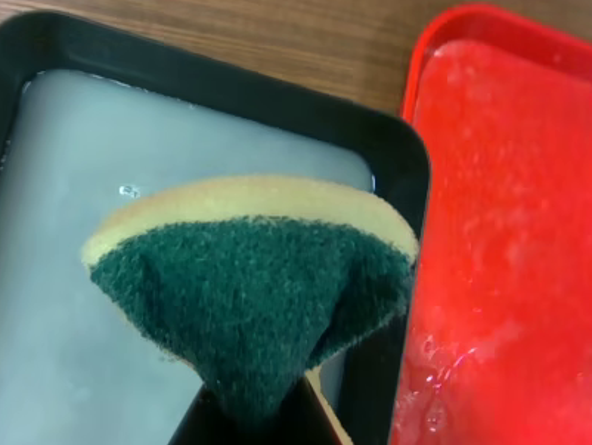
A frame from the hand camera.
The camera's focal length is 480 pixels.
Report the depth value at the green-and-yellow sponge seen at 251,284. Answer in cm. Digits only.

7.1

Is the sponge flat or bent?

Bent, squeezed at the bottom

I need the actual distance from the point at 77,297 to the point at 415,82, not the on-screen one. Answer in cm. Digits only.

19.6

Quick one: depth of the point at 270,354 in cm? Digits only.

7.4

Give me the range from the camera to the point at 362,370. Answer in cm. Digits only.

22.7

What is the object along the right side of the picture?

A red tray

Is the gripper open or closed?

The gripper is closed, pinching the item it holds.

